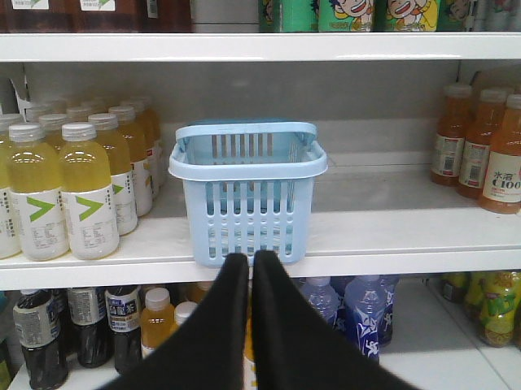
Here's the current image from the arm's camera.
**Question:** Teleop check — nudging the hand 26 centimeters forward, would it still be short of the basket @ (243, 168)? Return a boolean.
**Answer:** true

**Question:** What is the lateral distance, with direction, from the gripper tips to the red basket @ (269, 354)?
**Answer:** I don't see any red basket in this image.

